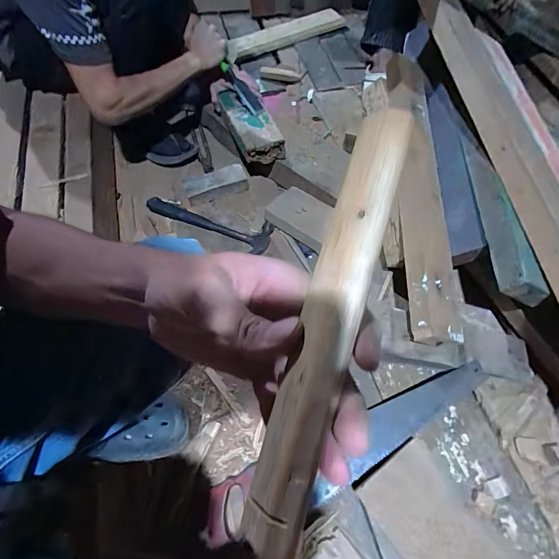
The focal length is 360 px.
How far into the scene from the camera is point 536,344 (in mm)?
697

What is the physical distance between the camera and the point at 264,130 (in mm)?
901

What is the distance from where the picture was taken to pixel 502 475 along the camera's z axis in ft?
2.076

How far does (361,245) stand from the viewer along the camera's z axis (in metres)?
0.158

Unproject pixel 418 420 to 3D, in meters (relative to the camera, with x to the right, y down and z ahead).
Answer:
(0.257, 0.259, 0.663)

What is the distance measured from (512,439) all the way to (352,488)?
312 mm

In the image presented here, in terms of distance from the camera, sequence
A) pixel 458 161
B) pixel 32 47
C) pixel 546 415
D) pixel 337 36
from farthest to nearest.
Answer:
1. pixel 337 36
2. pixel 32 47
3. pixel 458 161
4. pixel 546 415

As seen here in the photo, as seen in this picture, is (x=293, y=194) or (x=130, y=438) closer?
(x=130, y=438)

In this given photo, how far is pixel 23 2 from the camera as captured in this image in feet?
2.257

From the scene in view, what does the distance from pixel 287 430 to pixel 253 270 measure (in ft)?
0.265

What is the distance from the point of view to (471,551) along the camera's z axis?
1.720 feet

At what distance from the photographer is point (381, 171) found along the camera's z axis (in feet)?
0.530

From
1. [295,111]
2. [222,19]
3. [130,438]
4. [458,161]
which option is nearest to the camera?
[130,438]

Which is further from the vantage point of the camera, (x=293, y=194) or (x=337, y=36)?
(x=337, y=36)

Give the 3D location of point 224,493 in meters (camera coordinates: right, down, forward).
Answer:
(-0.094, 0.365, 0.617)

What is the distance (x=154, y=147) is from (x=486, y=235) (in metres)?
0.871

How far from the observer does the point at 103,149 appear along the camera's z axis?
41.23 inches

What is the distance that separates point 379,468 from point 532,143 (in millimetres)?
662

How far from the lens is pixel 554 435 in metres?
0.663

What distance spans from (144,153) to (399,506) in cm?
103.7

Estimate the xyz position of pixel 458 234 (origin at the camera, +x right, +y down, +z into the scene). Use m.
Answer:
(0.365, -0.093, 0.726)

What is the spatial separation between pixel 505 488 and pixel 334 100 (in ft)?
3.686

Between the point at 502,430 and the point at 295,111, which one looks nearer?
the point at 502,430
